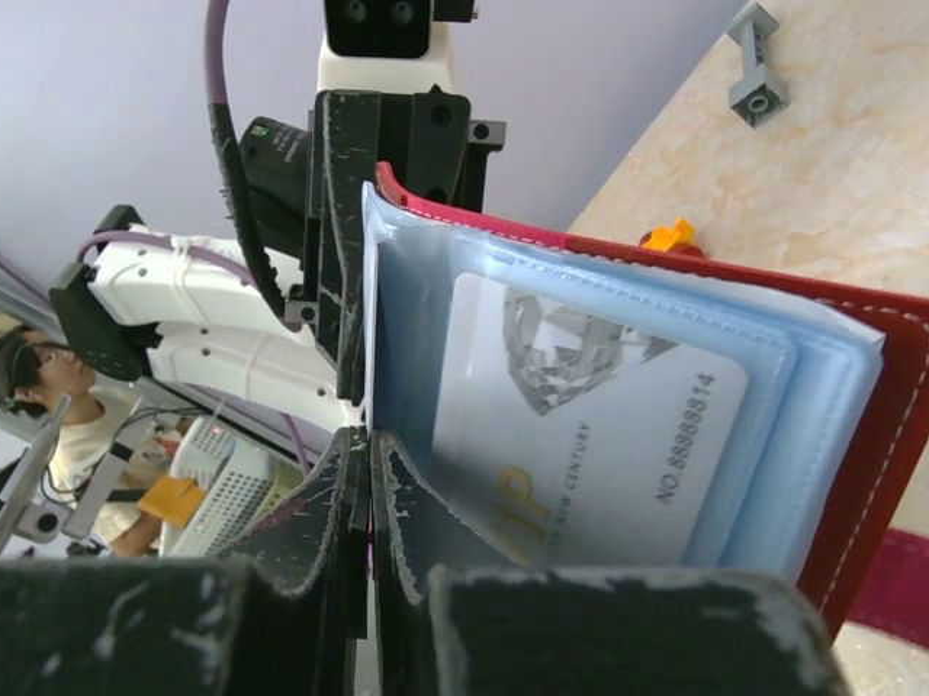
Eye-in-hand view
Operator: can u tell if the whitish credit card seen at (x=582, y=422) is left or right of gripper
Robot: Right!
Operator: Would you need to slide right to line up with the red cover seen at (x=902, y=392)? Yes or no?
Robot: Yes
